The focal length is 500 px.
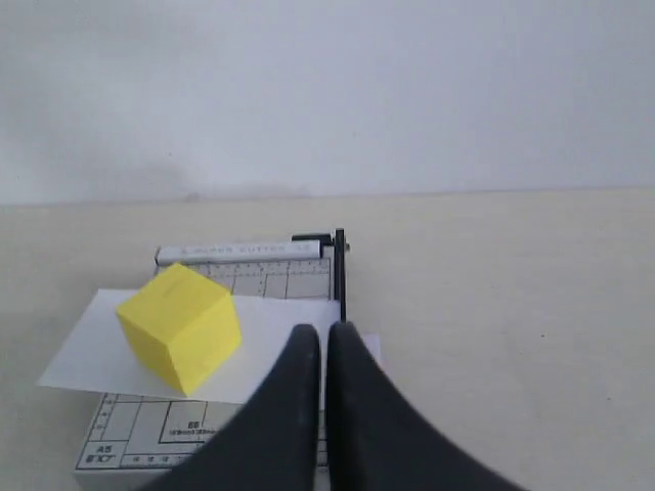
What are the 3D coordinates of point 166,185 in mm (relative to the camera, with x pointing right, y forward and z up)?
(-204, 647, 49)

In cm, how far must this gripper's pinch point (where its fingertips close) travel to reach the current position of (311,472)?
5.7

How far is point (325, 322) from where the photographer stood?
1.409ft

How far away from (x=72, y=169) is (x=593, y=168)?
2.083ft

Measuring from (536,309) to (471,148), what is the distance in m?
0.206

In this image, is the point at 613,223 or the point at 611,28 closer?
the point at 611,28

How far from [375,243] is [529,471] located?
0.272 meters

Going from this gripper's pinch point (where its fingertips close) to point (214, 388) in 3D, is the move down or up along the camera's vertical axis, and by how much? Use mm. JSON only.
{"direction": "down", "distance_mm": 95}

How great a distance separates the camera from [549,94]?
545 millimetres

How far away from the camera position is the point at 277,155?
611 mm

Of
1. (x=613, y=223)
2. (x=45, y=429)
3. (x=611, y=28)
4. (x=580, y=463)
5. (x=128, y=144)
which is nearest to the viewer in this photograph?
(x=580, y=463)

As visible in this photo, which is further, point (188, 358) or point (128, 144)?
point (128, 144)

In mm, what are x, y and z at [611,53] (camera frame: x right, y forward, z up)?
(288, 514, 172)

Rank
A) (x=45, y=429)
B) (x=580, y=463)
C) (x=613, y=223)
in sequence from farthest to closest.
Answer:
(x=613, y=223), (x=45, y=429), (x=580, y=463)

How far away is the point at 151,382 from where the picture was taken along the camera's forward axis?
15.66 inches

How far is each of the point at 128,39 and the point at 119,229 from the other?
22.7 cm

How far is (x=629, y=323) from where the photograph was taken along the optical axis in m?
0.455

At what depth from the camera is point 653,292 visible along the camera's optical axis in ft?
1.583

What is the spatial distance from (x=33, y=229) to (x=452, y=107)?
53.1 cm

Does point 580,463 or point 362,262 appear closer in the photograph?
point 580,463

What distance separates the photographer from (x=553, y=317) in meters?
0.467

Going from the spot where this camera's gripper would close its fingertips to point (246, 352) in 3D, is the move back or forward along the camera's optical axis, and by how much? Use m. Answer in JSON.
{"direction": "forward", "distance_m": 0.294}

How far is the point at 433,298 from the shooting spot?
498 mm

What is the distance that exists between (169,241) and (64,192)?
0.178 m

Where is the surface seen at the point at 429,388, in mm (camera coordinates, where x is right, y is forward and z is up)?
(86, 419, -136)

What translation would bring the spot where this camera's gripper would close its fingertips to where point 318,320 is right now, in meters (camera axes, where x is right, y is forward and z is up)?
(-0.006, 0.312, -0.051)

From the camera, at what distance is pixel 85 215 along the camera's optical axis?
2.150 feet
